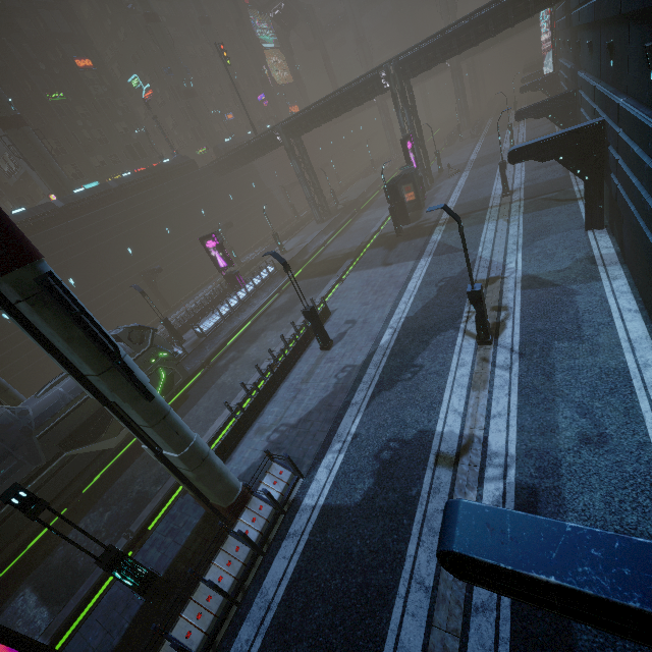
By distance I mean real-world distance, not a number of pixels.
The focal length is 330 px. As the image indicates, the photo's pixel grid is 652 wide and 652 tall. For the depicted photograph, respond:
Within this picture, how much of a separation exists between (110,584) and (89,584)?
2.18 ft

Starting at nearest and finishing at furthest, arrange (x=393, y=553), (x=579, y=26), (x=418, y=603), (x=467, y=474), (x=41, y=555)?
(x=418, y=603)
(x=393, y=553)
(x=467, y=474)
(x=41, y=555)
(x=579, y=26)

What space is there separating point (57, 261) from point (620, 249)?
40591 mm

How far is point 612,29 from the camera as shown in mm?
12211

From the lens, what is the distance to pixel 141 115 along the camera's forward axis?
54.2 meters

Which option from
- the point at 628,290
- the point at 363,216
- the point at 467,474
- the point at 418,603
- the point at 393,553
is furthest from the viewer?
the point at 363,216

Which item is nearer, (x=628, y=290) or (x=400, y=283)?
(x=628, y=290)

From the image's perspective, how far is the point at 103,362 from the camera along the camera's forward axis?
23.7ft

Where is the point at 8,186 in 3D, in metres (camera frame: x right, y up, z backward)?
(-41.61, 18.24, -42.75)

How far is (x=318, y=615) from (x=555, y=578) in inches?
273

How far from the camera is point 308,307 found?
52.7ft

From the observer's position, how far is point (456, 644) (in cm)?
633

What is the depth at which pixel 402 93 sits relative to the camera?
100 feet

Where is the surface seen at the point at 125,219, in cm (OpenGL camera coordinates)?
(-2163, 1150, -3522)

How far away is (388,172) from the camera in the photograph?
5772 centimetres

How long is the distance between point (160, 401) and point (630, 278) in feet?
55.3

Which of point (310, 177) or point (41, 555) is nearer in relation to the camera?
point (41, 555)

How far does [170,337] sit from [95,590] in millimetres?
18514

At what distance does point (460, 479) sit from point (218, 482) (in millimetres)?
6791

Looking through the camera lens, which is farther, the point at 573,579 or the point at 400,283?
the point at 400,283

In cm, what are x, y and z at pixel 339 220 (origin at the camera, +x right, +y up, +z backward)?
(180, 1379, -4262)

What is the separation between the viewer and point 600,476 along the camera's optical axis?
7.66 m

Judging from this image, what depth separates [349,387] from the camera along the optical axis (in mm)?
13805
